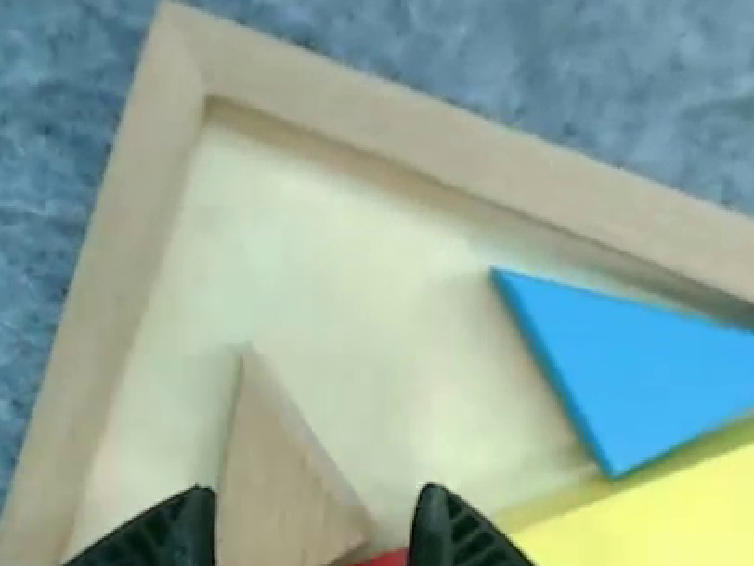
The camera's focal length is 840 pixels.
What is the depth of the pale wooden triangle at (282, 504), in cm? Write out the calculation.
Real span ≈ 2.4 cm
Edge pixels: (218, 494), (371, 520)
Apparent span = √((371 - 218)² + (520 - 494)²) = 155 px
Distance = focal length × real span / apparent span = 840 × 2.4 / 155 = 13.0 cm
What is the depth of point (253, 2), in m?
0.118
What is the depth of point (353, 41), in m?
0.118
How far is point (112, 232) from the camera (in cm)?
12.0
